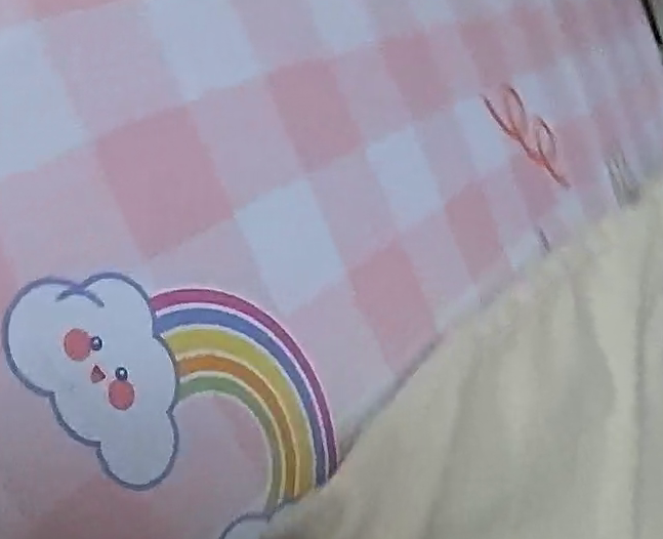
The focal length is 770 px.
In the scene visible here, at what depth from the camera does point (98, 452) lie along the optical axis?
0.12m

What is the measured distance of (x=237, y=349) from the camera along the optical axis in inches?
5.65

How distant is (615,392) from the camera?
0.890 ft

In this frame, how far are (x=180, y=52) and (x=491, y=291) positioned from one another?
4.67 inches

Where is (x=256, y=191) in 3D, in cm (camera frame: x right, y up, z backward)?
(-1.5, 1.6, -15.6)

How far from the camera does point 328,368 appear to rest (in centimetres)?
16.2

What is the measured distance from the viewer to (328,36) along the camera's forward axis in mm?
184

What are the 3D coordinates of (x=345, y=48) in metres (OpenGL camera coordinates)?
(0.003, 0.056, -0.188)

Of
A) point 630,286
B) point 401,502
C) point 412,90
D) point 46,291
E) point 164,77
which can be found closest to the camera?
point 46,291

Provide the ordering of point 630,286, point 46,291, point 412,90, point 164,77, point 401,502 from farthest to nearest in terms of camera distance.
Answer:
1. point 630,286
2. point 412,90
3. point 401,502
4. point 164,77
5. point 46,291

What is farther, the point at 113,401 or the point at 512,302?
the point at 512,302

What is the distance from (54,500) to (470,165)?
158mm

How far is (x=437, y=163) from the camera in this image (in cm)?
21.2

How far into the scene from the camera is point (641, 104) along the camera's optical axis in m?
0.39

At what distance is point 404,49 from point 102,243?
0.12 metres

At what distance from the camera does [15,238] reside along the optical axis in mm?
113

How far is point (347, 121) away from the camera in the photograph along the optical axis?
0.18 metres

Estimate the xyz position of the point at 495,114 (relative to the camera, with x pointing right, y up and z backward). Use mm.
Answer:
(52, 52, -246)

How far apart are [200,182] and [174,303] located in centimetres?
2.4

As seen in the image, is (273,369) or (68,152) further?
(273,369)

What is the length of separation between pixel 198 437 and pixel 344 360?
4.5cm

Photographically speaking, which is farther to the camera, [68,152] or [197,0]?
[197,0]
